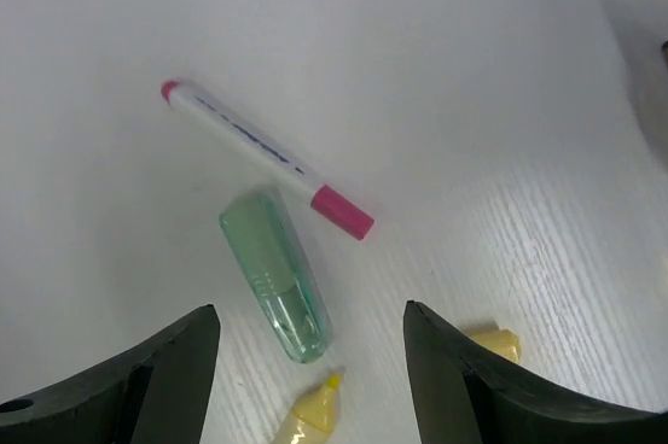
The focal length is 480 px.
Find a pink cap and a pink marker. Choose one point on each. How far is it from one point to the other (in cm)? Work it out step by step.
Pink cap: pixel (329, 203), depth ~ 22.3 cm
Pink marker: pixel (184, 97), depth ~ 23.1 cm
Gap in the image plane ~ 8.8 cm
Depth gap = 23.1 - 22.3 = 0.8 cm
Distance = sqrt(gap in the image plane**2 + depth gap**2) = sqrt(8.8**2 + 0.8**2) = 8.8 cm
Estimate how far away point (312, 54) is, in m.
0.228
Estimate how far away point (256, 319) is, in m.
0.239
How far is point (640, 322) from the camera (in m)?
0.219
